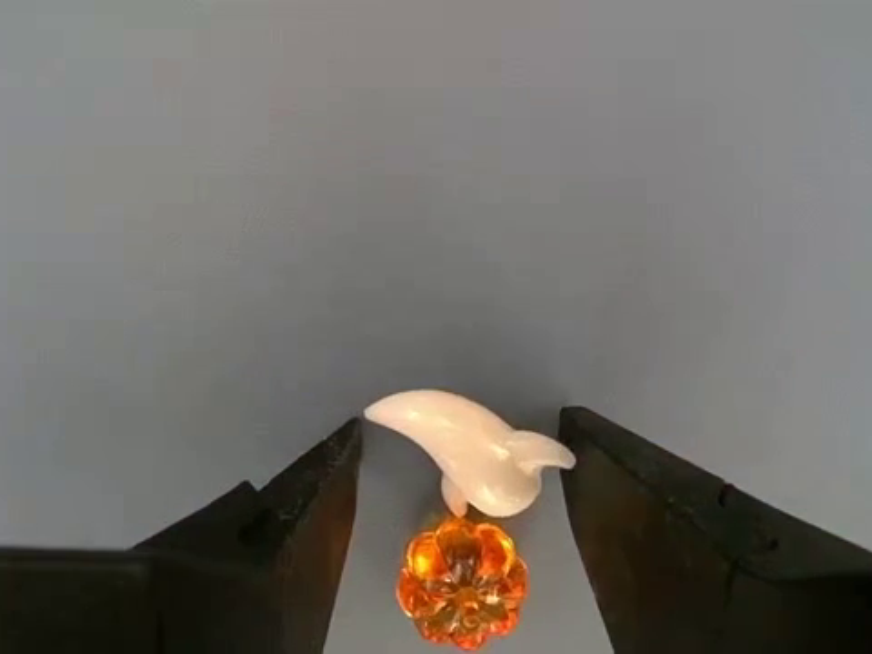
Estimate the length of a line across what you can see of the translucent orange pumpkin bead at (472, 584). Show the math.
True size ≈ 2.1 cm
Opposite edges: (402, 568), (524, 597)
Size in pixels = √((524 − 402)² + (597 − 568)²) = 125 px
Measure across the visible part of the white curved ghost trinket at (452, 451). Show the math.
True size ≈ 3.1 cm
Opposite edges: (366, 411), (538, 492)
Size in pixels = √((538 − 366)² + (492 − 411)²) = 190 px
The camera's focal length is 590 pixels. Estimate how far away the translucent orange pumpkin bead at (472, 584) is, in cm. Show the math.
Distance = focal length × true size ÷ size in pixels = 590 × 2.1 ÷ 125 = 9.9 cm
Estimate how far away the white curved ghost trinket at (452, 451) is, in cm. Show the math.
Distance = focal length × true size ÷ size in pixels = 590 × 3.1 ÷ 190 = 9.6 cm
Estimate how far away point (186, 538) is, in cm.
6.1
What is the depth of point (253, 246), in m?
0.099
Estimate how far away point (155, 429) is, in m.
0.104
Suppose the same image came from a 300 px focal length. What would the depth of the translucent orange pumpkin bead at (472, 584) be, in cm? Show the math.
Distance = focal length × true size ÷ size in pixels = 300 × 2.1 ÷ 125 = 5.0 cm
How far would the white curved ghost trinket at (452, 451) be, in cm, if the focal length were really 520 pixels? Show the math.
Distance = focal length × true size ÷ size in pixels = 520 × 3.1 ÷ 190 = 8.5 cm
